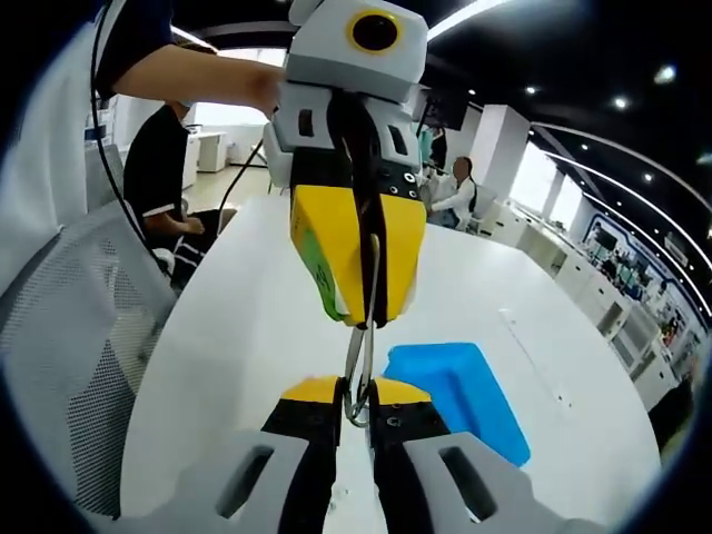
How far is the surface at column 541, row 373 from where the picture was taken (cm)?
about 30.0 centimetres
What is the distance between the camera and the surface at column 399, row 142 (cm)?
about 10.5 centimetres
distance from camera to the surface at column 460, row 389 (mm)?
about 251 millimetres
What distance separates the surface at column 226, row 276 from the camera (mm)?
about 323 millimetres
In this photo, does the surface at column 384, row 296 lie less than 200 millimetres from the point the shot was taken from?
yes
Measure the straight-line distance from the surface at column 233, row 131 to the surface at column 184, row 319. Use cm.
about 457.5 centimetres
